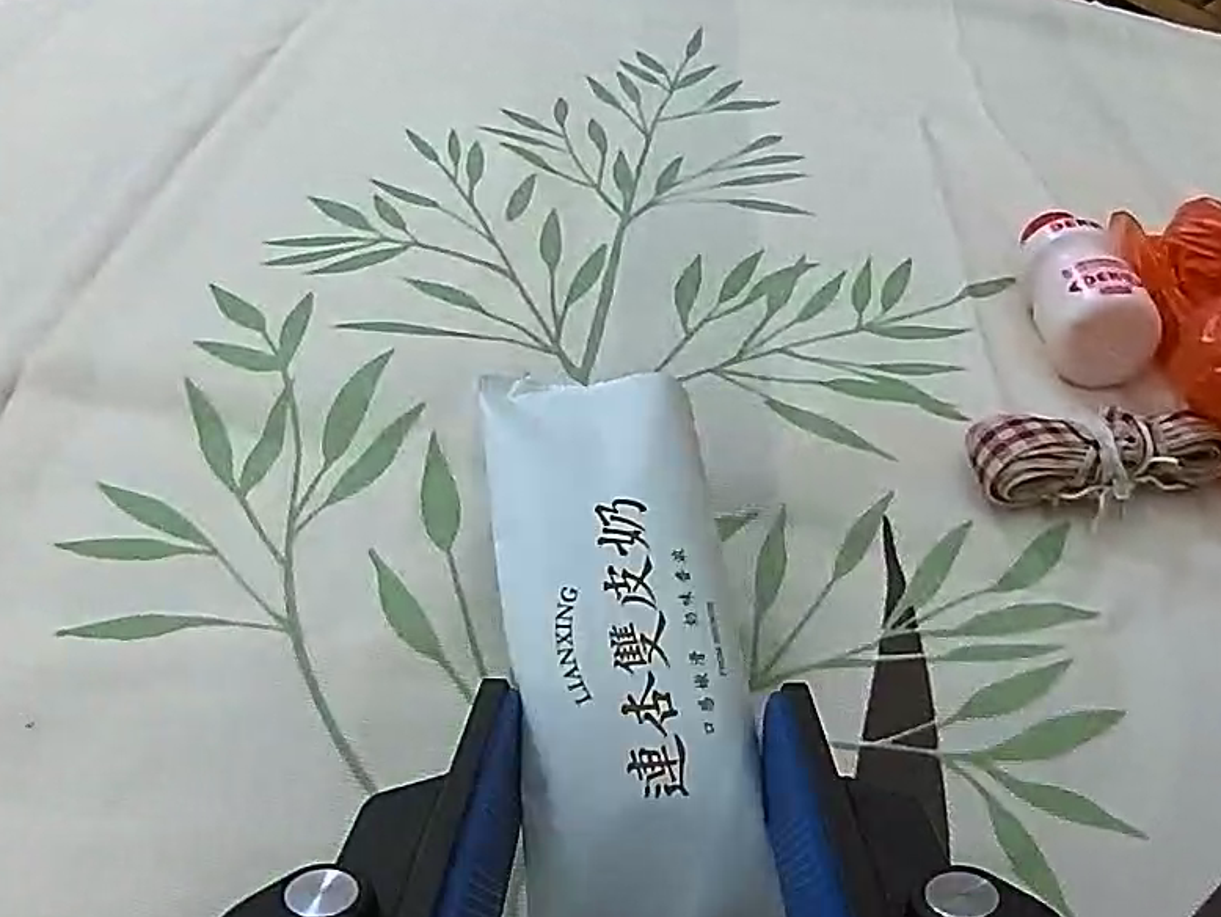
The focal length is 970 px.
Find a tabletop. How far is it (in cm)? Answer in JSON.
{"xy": [19, 437], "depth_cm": 17.0}
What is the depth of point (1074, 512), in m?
0.168
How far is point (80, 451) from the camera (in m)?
0.168
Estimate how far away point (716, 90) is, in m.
0.272
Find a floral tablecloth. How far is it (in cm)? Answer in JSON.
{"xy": [19, 343], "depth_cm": 19.0}
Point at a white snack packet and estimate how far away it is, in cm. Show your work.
Pixel: (626, 672)
Opposite edges: (523, 700), (748, 681)
Size in pixels = √((748 − 523)² + (700 − 681)²) = 226 px
Physical size ≈ 2.8 cm
Distance from the camera = focal length × physical size / size in pixels = 970 × 2.8 / 226 = 12.0 cm
